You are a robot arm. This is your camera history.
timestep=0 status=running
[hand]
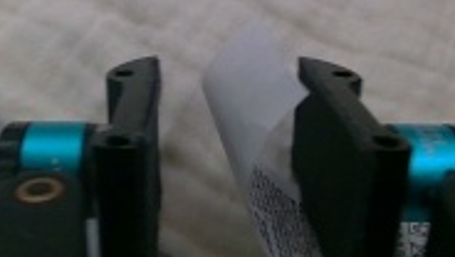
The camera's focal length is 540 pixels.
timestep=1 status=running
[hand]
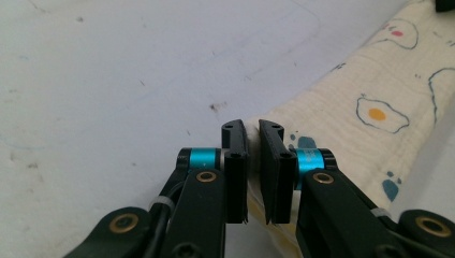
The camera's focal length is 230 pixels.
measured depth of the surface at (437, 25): 211 millimeters
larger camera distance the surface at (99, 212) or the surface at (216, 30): the surface at (216, 30)
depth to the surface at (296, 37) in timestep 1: 224 millimeters
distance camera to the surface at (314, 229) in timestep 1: 67 millimeters
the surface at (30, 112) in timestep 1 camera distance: 153 millimeters
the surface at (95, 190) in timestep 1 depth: 129 millimeters
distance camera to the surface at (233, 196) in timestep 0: 93 millimeters
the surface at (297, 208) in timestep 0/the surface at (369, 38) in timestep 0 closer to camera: the surface at (297, 208) in timestep 0
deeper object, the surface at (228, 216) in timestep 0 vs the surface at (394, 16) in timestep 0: the surface at (394, 16) in timestep 0
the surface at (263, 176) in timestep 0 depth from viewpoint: 88 millimeters
